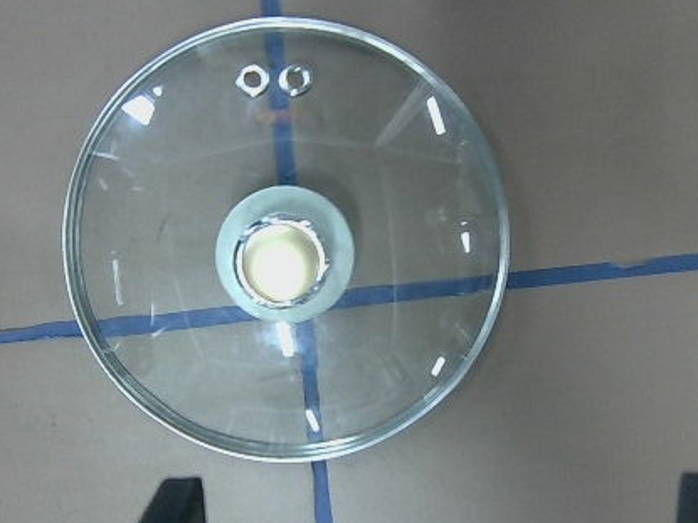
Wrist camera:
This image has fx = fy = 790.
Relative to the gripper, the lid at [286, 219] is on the left.
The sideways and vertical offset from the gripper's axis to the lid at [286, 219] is 6 cm to the left and 3 cm up.
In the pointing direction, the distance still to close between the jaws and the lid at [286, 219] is 22 cm.
